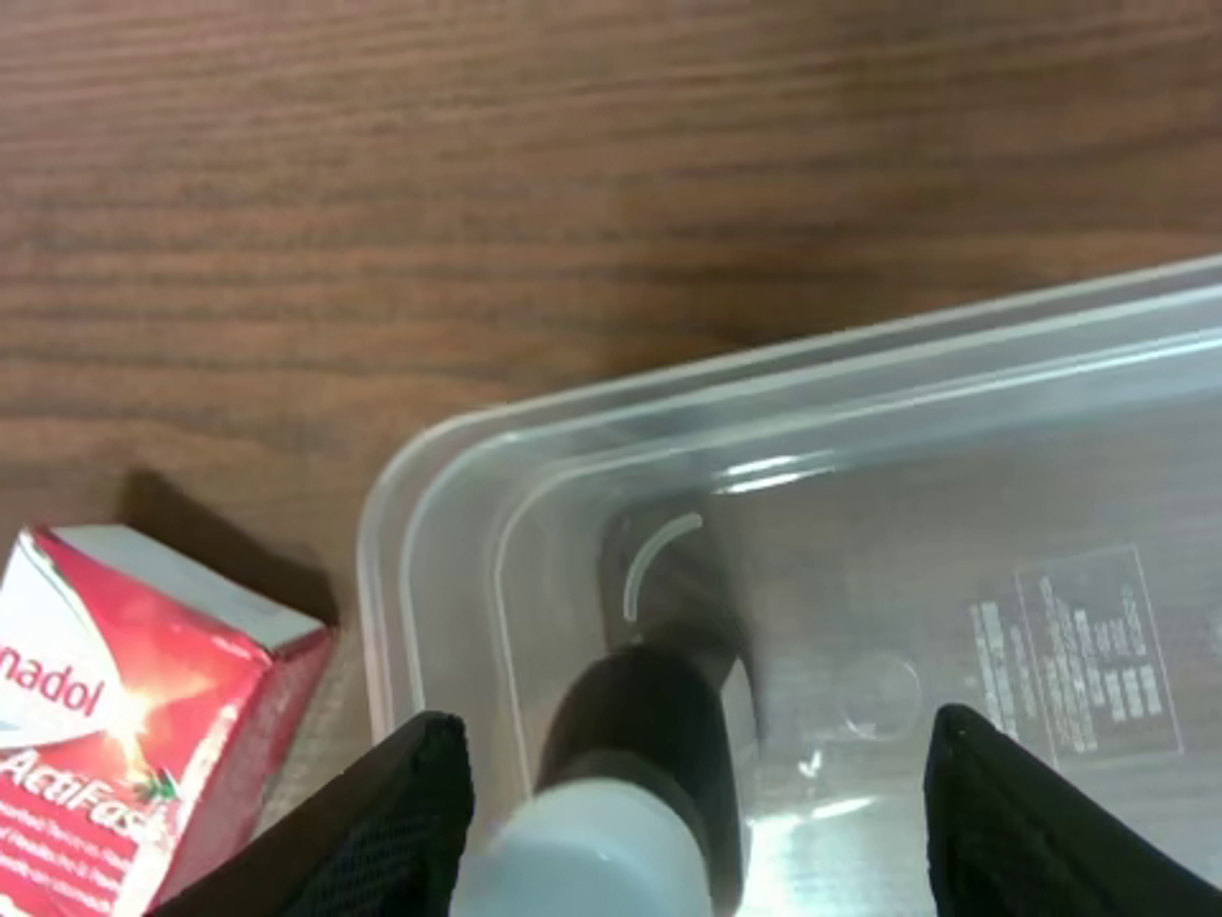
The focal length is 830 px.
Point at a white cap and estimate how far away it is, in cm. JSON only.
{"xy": [594, 854], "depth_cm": 9.3}
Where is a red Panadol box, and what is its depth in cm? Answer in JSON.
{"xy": [136, 689], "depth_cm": 18.5}
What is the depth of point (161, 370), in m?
0.228
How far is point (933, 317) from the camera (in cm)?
20.7
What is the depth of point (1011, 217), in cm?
20.8
